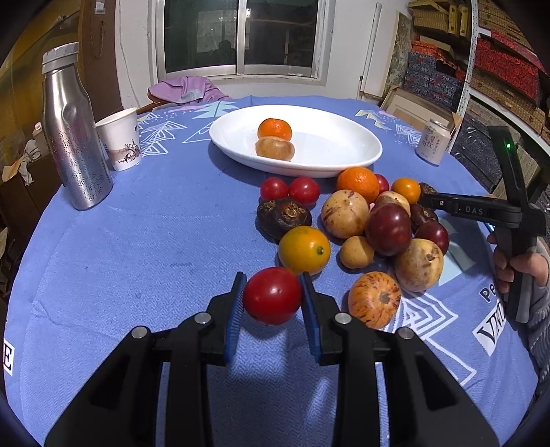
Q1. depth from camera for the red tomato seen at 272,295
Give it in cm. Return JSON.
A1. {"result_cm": 9.9}

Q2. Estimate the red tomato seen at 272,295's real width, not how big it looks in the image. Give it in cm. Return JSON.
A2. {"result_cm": 3.0}

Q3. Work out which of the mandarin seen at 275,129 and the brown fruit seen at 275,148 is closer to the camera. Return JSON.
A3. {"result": "brown fruit"}

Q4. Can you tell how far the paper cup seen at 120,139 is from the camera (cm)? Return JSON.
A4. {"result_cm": 22.3}

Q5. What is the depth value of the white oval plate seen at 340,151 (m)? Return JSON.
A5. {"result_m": 0.305}

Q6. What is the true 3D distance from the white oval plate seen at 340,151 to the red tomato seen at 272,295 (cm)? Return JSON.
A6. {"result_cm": 27.8}

